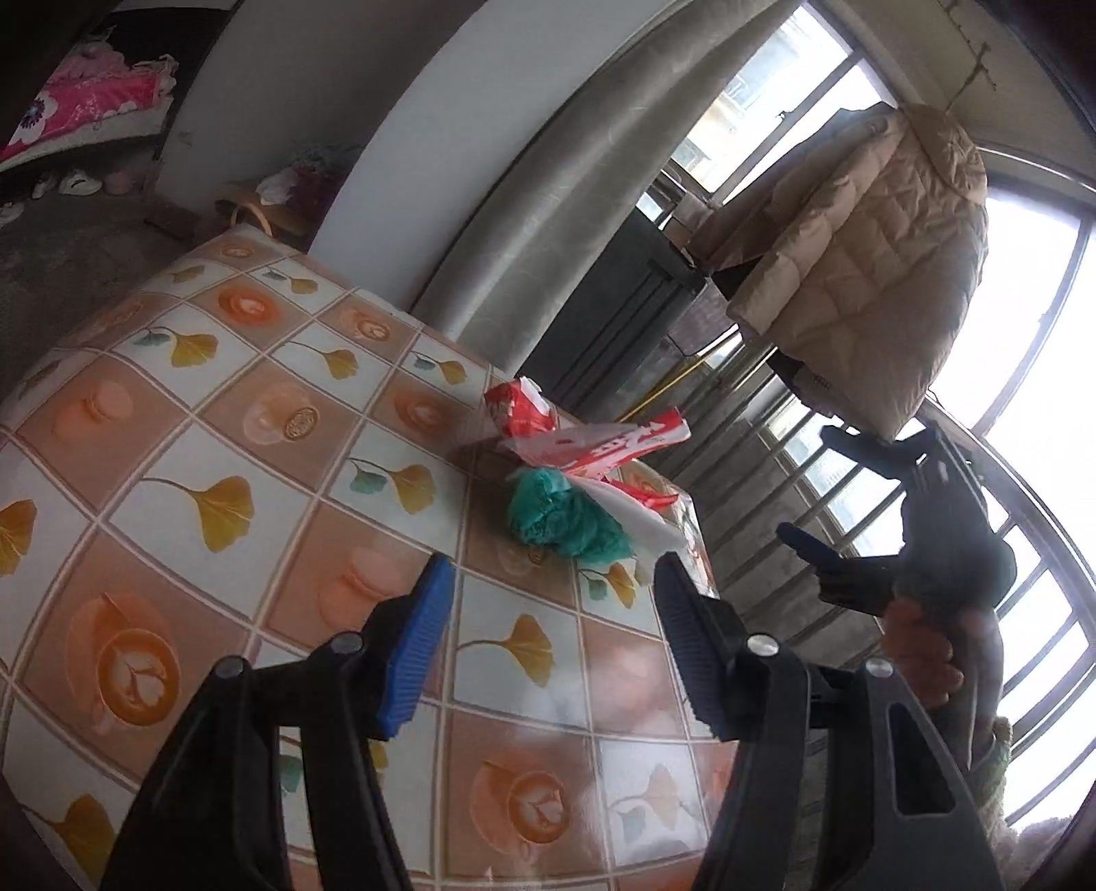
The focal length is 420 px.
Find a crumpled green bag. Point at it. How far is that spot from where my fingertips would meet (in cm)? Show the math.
Where the fingertips would meet: at (547, 570), depth: about 13.1 cm
Crumpled green bag: at (562, 515), depth: about 31.8 cm
Forward = object depth - fingertip depth = 31.8 - 13.1 = 18.7 cm
Right of the fingertips: about 1.1 cm
Down from the fingertips: about 0.7 cm
Total distance = sqrt(forward^2 + right^2 + down^2) = sqrt(18.7^2 + 1.1^2 + 0.7^2) = 18.7 cm
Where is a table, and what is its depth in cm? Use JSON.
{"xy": [206, 425], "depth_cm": 19.4}
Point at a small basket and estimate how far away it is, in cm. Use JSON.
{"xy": [253, 207], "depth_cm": 66.8}
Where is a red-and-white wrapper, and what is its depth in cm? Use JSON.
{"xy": [603, 446], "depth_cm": 29.3}
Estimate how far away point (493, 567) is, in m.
0.284
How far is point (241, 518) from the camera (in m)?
0.179
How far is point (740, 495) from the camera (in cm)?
134.2
